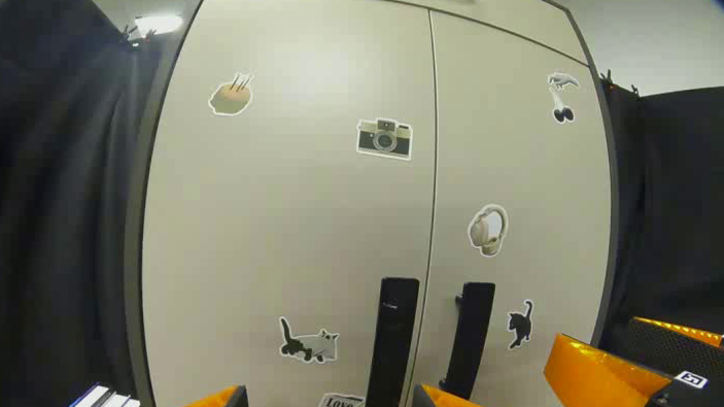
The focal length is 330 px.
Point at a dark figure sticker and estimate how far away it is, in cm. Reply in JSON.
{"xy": [311, 347], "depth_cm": 26.9}
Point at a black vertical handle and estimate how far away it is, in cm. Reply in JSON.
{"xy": [398, 299], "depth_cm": 23.7}
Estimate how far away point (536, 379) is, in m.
0.282
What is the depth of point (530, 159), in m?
0.269
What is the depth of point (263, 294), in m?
0.261
